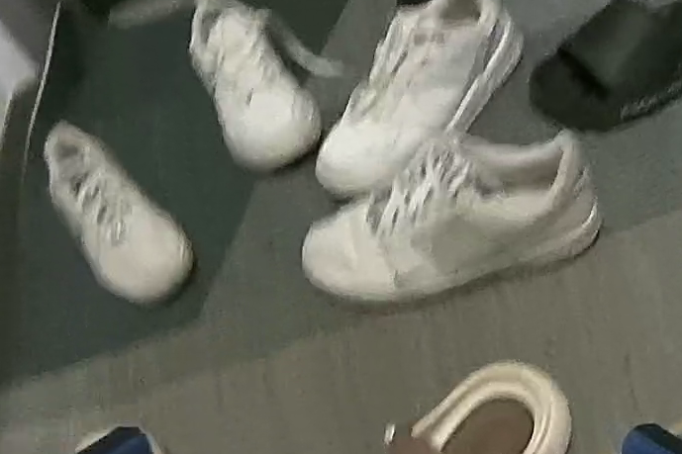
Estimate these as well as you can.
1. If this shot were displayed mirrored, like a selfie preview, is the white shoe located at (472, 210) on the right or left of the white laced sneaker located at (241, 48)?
Left
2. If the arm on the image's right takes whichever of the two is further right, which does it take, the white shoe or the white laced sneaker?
The white shoe
